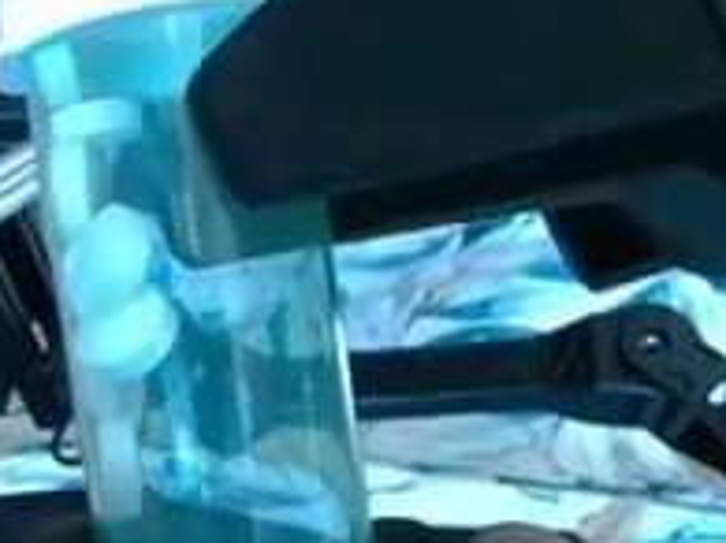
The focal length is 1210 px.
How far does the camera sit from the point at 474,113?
0.103m

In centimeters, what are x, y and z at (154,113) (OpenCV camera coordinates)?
(-2.0, -1.5, 11.3)

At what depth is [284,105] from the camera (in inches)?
4.32

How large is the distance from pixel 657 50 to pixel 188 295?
0.142ft

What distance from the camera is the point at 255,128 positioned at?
0.363 feet

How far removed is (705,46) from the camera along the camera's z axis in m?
0.100

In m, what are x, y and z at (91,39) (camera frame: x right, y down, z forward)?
(-0.026, -0.022, 0.114)

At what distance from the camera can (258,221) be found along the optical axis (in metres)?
0.113

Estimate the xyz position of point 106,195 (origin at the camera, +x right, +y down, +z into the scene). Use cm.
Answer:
(-2.4, -0.7, 11.2)

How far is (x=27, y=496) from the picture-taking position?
2314 millimetres

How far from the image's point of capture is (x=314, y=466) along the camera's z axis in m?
0.106

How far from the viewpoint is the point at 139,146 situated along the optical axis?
4.42 inches

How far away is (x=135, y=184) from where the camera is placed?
112 mm
